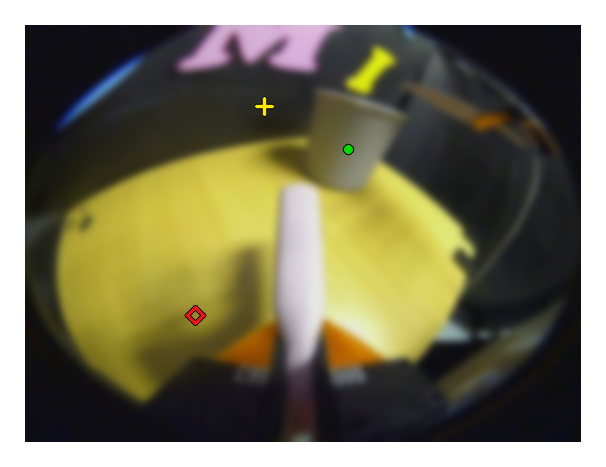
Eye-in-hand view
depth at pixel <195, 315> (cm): 18.2
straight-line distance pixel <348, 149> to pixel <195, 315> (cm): 39.5
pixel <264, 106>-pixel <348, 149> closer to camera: pixel <348, 149>
